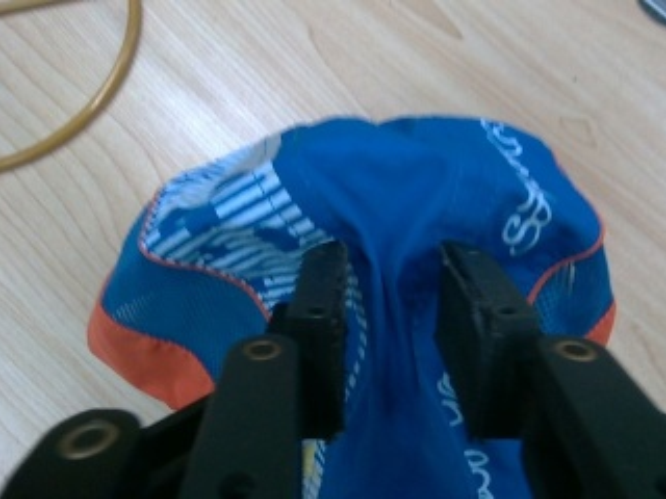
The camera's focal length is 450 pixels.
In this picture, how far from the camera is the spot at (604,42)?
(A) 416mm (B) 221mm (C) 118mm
(B) 221mm
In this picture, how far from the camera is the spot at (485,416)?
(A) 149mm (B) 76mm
(B) 76mm
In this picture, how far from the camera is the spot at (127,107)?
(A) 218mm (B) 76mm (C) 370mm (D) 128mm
(A) 218mm
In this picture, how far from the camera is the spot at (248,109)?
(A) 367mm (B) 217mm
(B) 217mm
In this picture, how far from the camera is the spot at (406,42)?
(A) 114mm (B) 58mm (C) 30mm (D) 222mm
(D) 222mm
